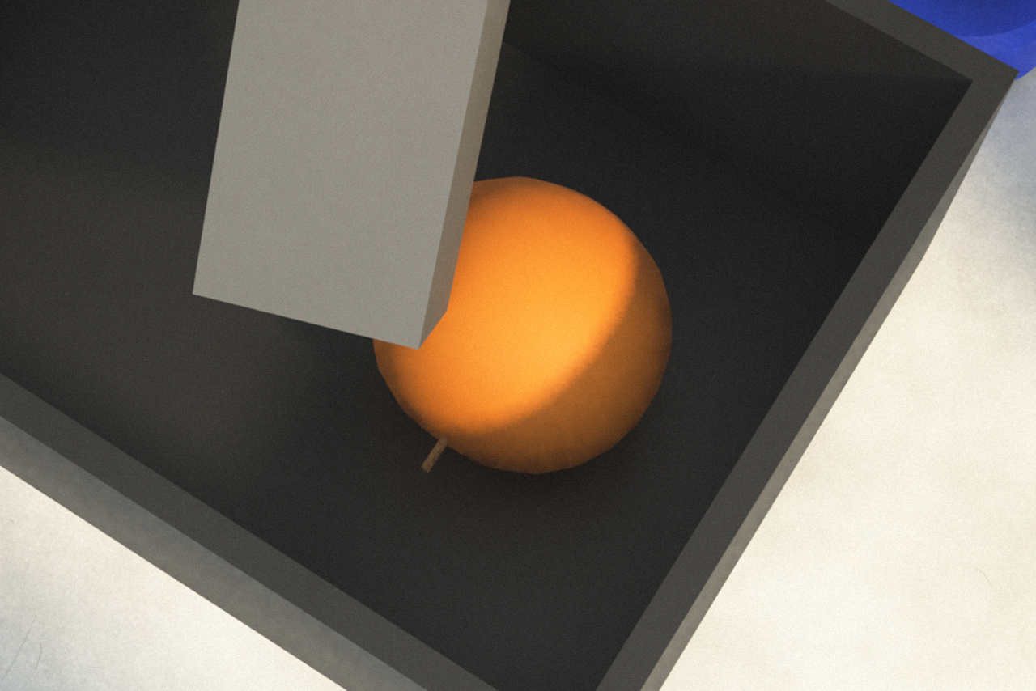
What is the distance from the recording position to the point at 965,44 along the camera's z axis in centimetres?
46.5

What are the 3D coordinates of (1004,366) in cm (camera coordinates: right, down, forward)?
(14.3, 0.6, 56.5)

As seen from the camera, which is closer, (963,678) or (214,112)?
(963,678)

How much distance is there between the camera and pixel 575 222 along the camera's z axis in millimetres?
496

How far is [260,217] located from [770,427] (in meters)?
0.13

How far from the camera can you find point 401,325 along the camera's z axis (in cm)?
45.3

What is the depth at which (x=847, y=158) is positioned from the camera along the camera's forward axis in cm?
53.3

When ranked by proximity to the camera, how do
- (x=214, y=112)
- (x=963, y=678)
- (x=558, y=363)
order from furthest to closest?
(x=214, y=112) > (x=963, y=678) > (x=558, y=363)

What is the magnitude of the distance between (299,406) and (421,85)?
0.15m

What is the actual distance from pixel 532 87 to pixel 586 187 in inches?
1.46

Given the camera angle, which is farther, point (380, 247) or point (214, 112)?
point (214, 112)

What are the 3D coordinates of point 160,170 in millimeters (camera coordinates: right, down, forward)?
(-108, -53, 585)

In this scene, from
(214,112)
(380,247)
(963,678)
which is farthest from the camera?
(214,112)

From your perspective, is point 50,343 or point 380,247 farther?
point 50,343

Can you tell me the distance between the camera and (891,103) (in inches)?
19.43

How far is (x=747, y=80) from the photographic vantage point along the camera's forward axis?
52.8 cm

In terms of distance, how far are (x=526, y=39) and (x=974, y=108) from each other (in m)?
0.17

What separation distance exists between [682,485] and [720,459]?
13 mm

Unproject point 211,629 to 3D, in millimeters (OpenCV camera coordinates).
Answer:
(-86, 80, 542)

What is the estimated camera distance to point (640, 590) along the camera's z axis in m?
0.54

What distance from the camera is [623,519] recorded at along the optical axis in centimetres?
54.8

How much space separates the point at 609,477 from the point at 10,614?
0.570ft

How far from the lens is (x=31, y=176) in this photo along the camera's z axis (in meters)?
0.58
